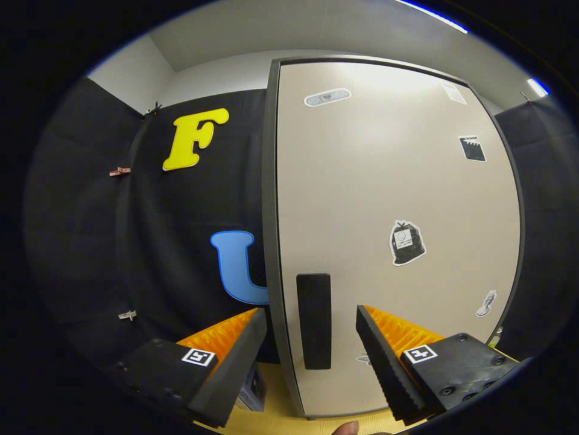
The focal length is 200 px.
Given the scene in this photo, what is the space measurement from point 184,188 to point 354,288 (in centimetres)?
66.4

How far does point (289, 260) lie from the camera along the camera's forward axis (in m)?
0.195

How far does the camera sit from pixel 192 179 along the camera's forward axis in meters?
0.636

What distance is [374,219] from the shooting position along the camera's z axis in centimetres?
18.4

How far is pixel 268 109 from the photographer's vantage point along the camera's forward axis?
8.19 inches

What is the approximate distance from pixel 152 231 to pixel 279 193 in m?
0.646

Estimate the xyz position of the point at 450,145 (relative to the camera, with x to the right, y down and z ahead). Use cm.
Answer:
(19.6, -10.9, 17.0)

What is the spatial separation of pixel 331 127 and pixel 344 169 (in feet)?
0.197

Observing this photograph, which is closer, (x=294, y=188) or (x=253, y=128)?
(x=294, y=188)

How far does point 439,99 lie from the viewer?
17.3cm

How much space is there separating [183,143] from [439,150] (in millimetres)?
799

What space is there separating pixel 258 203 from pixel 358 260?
478 millimetres

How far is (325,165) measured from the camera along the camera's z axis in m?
0.194

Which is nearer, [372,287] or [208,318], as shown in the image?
[372,287]

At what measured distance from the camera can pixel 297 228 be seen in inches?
7.70

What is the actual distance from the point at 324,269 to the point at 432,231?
0.419ft

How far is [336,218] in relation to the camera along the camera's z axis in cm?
19.0

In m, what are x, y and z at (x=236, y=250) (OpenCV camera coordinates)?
(-0.169, 0.116, 0.597)

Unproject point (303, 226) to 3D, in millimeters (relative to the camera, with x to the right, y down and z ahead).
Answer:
(13, 10, 195)

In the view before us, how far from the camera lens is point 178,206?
0.628 metres

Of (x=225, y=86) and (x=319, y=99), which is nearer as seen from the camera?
(x=319, y=99)
